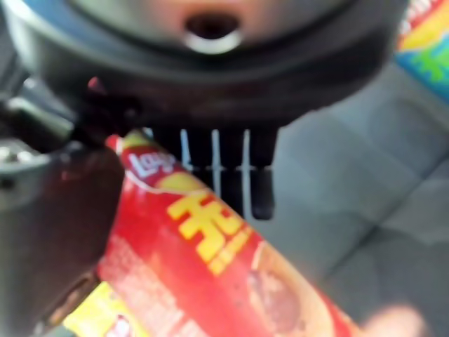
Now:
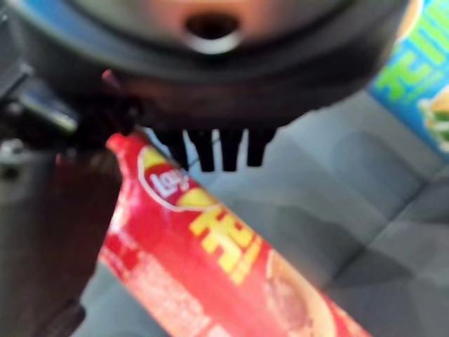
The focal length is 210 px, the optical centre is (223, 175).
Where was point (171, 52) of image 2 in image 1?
on the gripper
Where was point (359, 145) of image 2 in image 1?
[398, 115]
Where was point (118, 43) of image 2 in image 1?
on the gripper
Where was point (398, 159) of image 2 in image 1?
[437, 126]
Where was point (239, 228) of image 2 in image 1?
moved
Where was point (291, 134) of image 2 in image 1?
hidden
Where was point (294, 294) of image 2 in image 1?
moved
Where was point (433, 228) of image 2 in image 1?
out of view
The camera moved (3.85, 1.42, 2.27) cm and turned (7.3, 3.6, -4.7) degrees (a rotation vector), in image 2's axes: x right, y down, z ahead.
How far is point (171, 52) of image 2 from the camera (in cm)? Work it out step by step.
Same point in image 1: it moves with the camera, so can't triangulate
Depth by eye ≈ 4.7 cm
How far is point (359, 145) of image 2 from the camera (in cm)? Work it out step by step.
Same point in image 1: (398, 115)
Lens distortion: small
Without the rotation = (398, 115) rotated by (-7.3, -3.6, 4.7) degrees = (376, 158)
Parallax in x = 376 − 359 = 17 px
Pixels from centre = 376 − 223 = 153 px
Depth = (focal length × move right − pixels from centre × move ahead) ÷ parallax = (210 × 3.85 − 153 × 2.27) ÷ 17 = (808.5 − 347.31) ÷ 17 = 461.19 ÷ 17 = 27.1 cm
